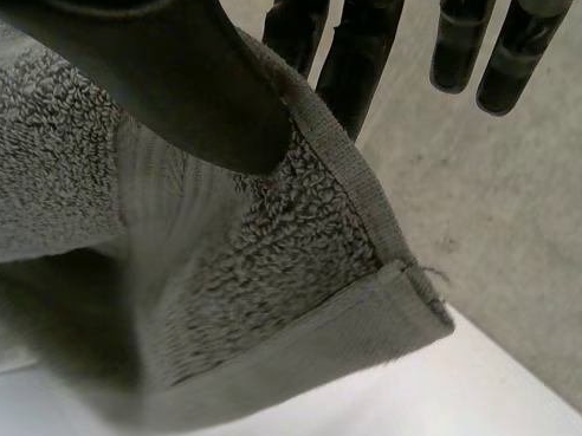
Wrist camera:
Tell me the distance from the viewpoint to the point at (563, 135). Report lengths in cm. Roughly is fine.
58cm
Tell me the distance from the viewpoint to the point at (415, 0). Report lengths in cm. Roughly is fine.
68cm
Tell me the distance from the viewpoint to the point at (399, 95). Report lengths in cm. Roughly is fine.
71cm
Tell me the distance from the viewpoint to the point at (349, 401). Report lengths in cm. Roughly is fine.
43cm
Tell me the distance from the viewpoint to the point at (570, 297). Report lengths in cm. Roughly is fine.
59cm
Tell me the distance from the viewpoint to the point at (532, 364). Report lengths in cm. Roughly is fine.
63cm
